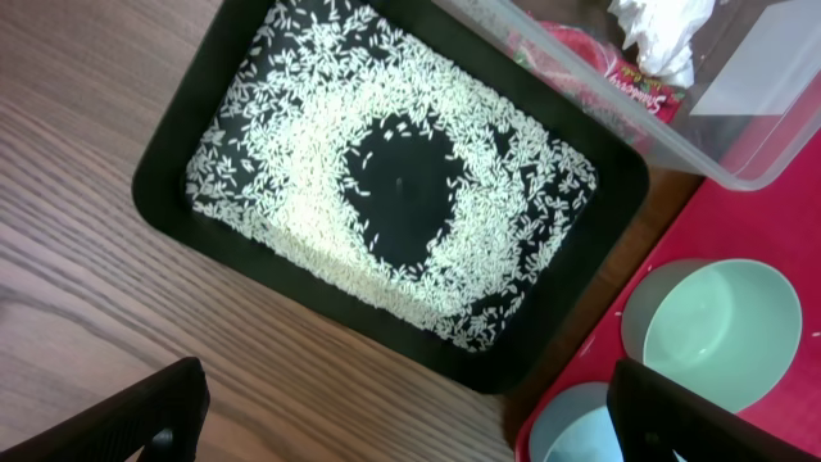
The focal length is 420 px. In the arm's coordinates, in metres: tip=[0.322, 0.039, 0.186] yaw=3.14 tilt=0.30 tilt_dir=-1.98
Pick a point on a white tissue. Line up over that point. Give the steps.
White tissue: pixel (660, 23)
Going straight down, the gripper lands at: (375, 230)
Gap right in the image ≈ 0.171 m
Gap up in the image ≈ 0.131 m
Image right, in the arm's axes = (cos(yaw), sin(yaw)) = (cos(3.14), sin(3.14)) = (-1.000, 0.002)
Image up, in the arm's axes = (-sin(yaw), cos(yaw)) = (-0.002, -1.000)
Move = gap right × image right + gap up × image up = 0.171 × (-1.000, 0.002) + 0.131 × (-0.002, -1.000) = (-0.171, -0.131) m
New position = tip + move = (0.322, 0.039) + (-0.171, -0.131) = (0.151, -0.092) m
Distance to move = √((-0.171)² + (-0.131)²) = 0.215 m
Lined up before moving (within 0.02 m)? 0.215 ≥ 0.02, so no
